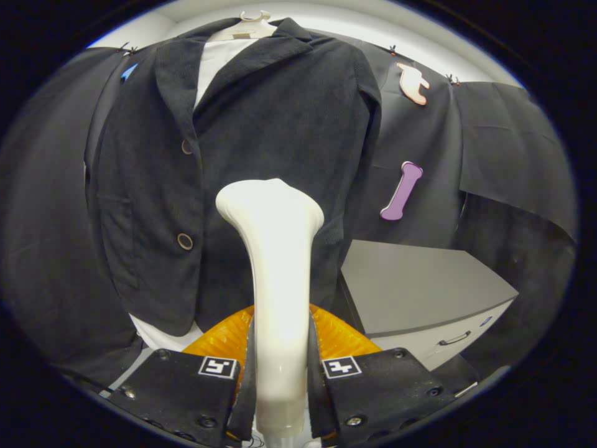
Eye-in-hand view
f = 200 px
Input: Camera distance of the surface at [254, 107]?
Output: 0.190 m
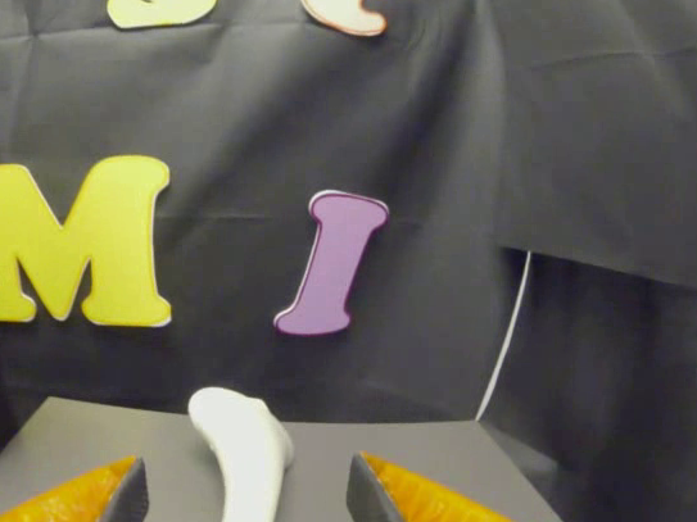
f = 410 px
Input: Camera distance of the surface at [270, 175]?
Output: 0.580 m
